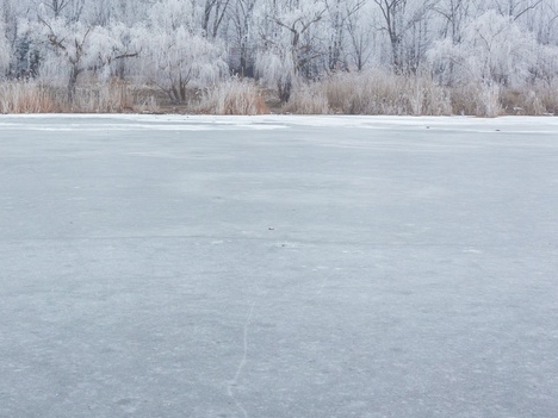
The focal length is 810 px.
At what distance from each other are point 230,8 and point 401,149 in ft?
139

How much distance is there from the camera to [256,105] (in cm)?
2170

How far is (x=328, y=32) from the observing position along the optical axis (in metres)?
45.0

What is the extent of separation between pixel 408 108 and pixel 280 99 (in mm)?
6022

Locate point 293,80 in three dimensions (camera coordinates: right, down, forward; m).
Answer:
(0.49, -4.29, 26.83)

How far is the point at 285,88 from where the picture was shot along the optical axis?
91.0 ft

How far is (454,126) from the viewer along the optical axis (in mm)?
17222

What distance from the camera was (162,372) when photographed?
7.94 feet

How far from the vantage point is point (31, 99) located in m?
20.4

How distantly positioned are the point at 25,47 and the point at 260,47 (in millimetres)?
12164

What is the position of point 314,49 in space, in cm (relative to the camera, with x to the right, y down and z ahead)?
(147, -676, 3407)

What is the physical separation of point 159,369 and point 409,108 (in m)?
21.0

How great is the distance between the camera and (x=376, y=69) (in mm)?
25454

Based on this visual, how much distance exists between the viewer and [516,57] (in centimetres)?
3516

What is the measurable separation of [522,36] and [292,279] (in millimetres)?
35097

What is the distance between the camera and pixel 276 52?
28411 millimetres

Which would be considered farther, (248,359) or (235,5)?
(235,5)

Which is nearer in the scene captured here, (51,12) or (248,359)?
(248,359)

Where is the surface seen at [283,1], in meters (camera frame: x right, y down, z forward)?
(0.24, -12.11, 46.76)

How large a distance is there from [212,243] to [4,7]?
46.2m
